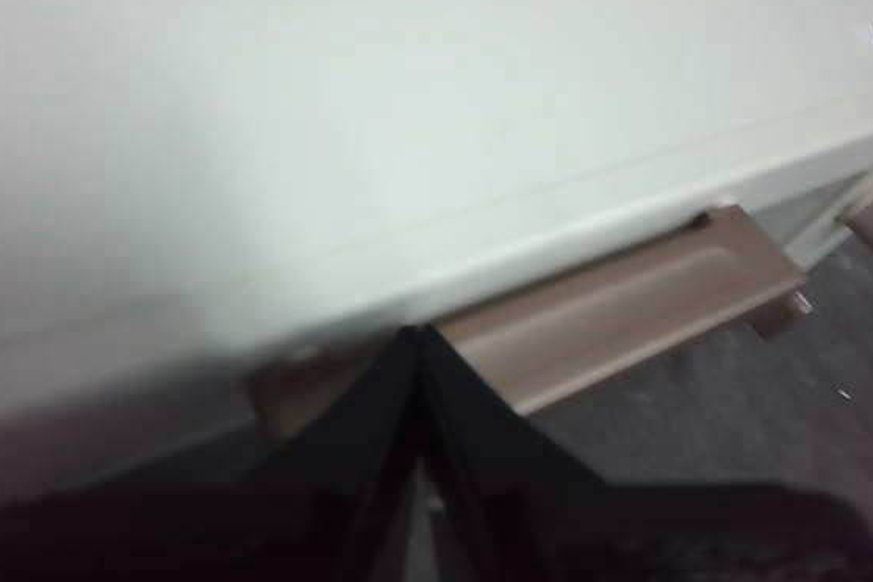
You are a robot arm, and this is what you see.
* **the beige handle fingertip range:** 62mm.
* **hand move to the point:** Left 2mm / up 7mm / forward 1mm.
